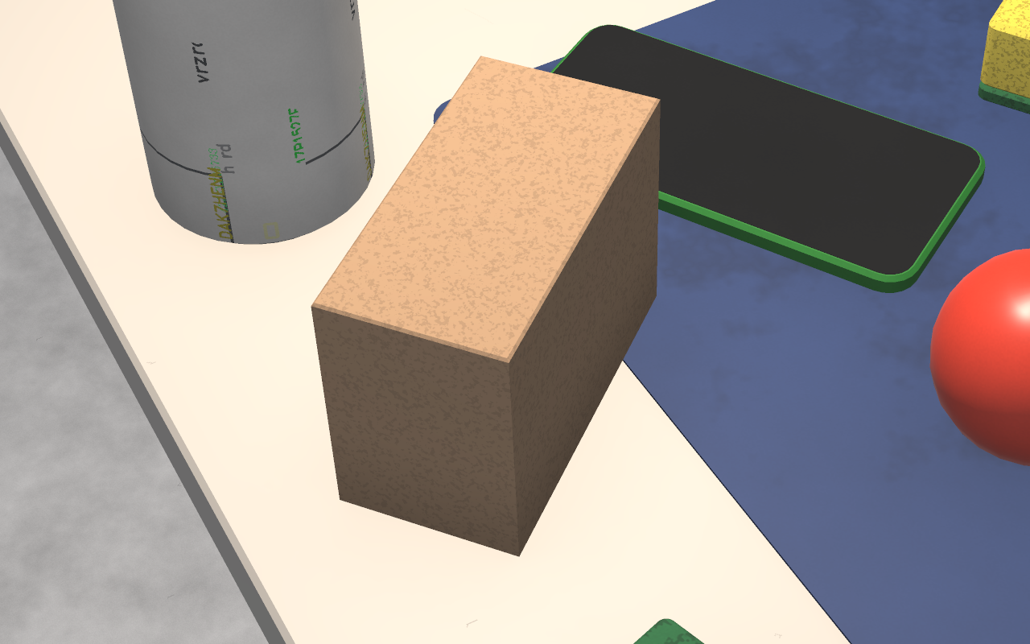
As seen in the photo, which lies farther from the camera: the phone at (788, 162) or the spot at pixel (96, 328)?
The more distant is the spot at pixel (96, 328).
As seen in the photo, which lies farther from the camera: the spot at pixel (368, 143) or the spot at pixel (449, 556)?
The more distant is the spot at pixel (368, 143).
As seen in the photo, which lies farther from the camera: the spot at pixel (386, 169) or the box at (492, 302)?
The more distant is the spot at pixel (386, 169).
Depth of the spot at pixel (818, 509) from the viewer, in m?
Close to 0.633 m.
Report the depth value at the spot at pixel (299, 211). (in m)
About 0.709 m.
